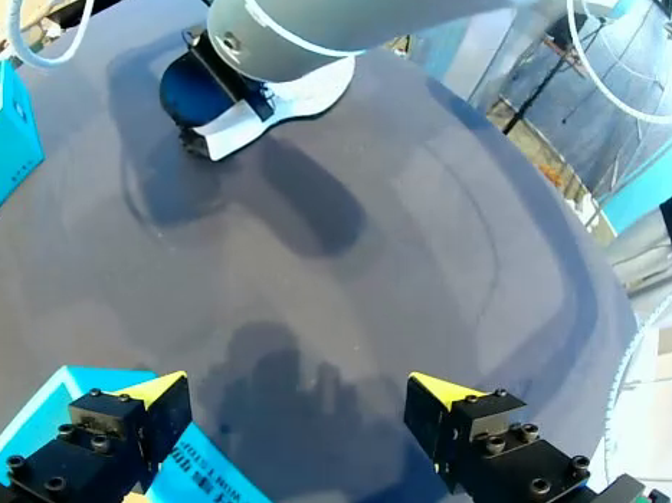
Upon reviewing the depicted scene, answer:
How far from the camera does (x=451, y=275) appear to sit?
34.6cm

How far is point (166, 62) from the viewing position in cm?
42.1

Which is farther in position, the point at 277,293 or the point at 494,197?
the point at 494,197

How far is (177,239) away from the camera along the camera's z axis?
30.5 centimetres

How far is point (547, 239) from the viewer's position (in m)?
0.40

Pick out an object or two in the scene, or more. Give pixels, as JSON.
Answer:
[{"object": "shoe", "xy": [274, 104]}]

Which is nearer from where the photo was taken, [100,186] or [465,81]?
[100,186]

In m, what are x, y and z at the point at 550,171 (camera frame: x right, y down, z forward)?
(1.469, -0.544, 1.639)

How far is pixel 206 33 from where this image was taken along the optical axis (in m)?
0.19

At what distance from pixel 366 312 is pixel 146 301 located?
0.23m

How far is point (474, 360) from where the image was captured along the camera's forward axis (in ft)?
1.02

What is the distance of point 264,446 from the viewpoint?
0.24 m

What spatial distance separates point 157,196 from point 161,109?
6.58 inches

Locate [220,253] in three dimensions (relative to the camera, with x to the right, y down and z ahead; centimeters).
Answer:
(-12.2, 0.2, 30.8)

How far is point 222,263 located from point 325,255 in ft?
0.36

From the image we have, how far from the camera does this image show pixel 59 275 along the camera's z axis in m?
0.26

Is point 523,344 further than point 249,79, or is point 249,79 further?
point 523,344

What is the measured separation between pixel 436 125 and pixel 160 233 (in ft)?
1.40
